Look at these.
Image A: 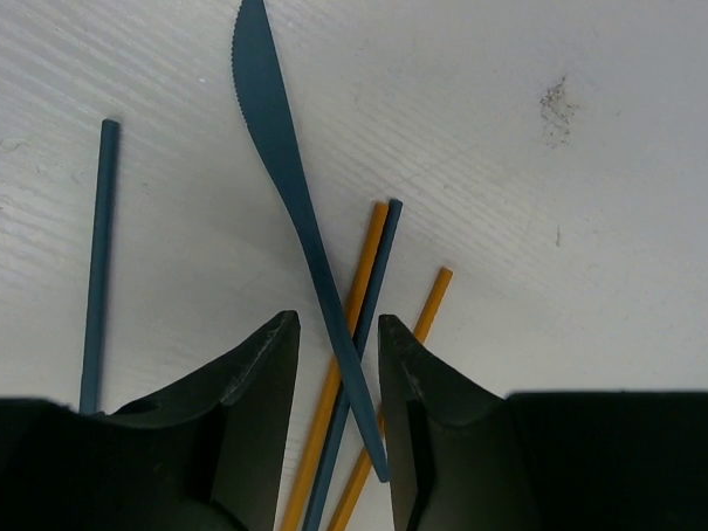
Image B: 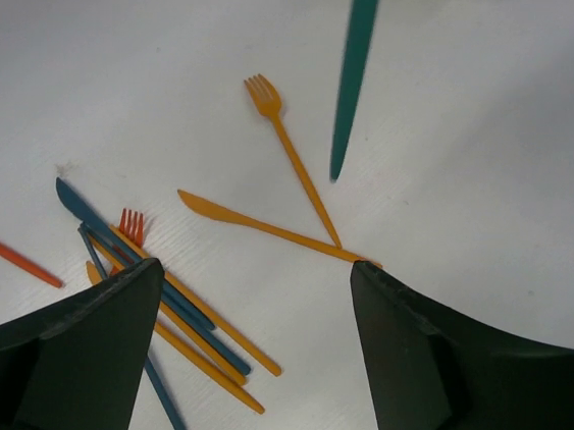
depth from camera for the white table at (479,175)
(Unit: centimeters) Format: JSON {"estimate_cm": 36.5}
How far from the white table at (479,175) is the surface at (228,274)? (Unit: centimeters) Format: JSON {"estimate_cm": 24.1}
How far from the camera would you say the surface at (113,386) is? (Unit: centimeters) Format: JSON {"estimate_cm": 10.4}
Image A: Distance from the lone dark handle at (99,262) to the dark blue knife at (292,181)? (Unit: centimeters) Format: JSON {"estimate_cm": 6.6}
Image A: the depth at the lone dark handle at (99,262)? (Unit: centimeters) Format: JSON {"estimate_cm": 14.3}
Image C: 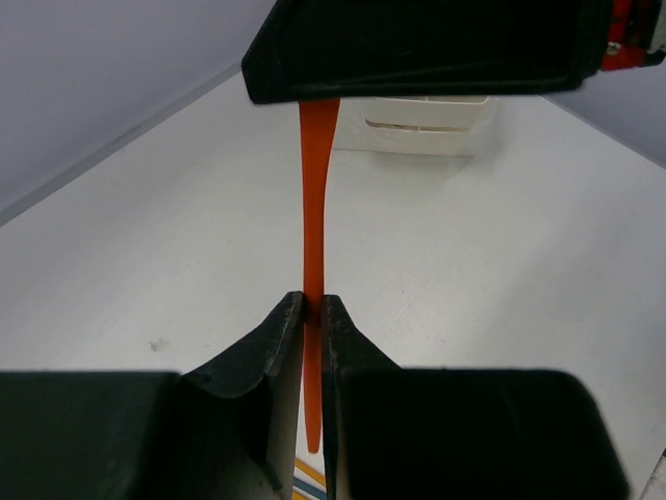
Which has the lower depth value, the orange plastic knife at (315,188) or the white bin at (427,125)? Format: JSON {"estimate": "orange plastic knife"}
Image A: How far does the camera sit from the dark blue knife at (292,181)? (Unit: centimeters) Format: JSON {"estimate_cm": 14.8}
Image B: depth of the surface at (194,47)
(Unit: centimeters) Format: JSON {"estimate_cm": 37.3}
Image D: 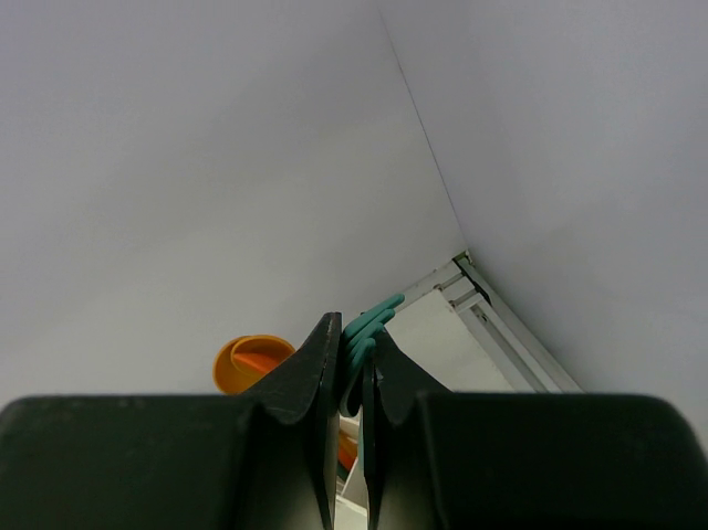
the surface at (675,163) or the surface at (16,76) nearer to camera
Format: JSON {"estimate": "surface at (675,163)"}
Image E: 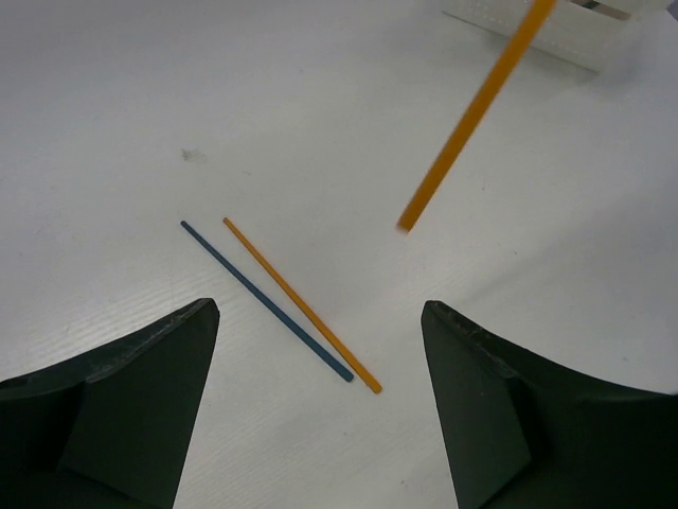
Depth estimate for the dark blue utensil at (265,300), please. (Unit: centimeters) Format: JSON {"estimate_cm": 32.8}
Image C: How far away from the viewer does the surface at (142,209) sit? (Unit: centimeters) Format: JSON {"estimate_cm": 50.4}
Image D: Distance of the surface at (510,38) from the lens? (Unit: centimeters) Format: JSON {"estimate_cm": 20.4}
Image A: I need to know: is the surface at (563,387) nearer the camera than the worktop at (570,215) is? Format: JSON {"estimate": false}
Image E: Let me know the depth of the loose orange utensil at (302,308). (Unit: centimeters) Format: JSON {"estimate_cm": 32.9}
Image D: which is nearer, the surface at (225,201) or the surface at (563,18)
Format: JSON {"estimate": "surface at (563,18)"}
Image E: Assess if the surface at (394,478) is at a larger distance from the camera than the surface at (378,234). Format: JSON {"estimate": false}
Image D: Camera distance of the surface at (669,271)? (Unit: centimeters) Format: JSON {"estimate_cm": 19.8}
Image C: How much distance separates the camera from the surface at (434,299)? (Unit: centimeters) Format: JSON {"estimate_cm": 45.6}
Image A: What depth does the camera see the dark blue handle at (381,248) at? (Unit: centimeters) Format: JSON {"estimate_cm": 16.4}
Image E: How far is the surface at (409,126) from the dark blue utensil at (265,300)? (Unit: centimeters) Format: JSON {"estimate_cm": 22.1}
